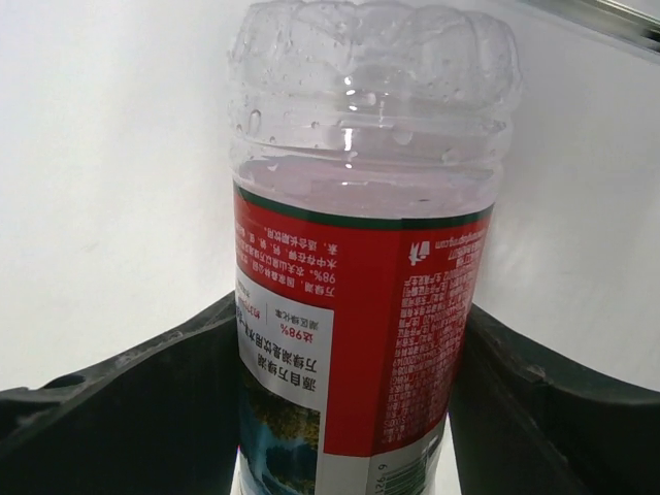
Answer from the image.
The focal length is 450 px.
Is the gap between the camera and the spot at pixel 527,277 smaller than 24cm?
yep
I'd like the distance from the camera to the spot at pixel 283,253. [cm] Reply in plain English.
8.3cm or so.
distance camera the spot at pixel 128,452
[cm] Reply in plain English.
About 6.7cm from the camera.
what depth is the spot at pixel 123,177 at
[cm] Reply in plain English.
19.5cm from the camera.
How much more distant than the spot at pixel 538,55 is the spot at pixel 129,73, in cm? Reply in plain English.
2.9cm farther.
Find the depth of the spot at pixel 371,278. [cm] Reply in plain English.
Roughly 8.1cm from the viewpoint.
Find the distance between the spot at pixel 283,253 and the spot at pixel 527,277. [cm] Reply in plain English.
They're about 12.7cm apart.
What's the spatial distance between the spot at pixel 538,55 and the spot at pixel 123,177, in cm? Reply in plain English.
About 17.2cm.
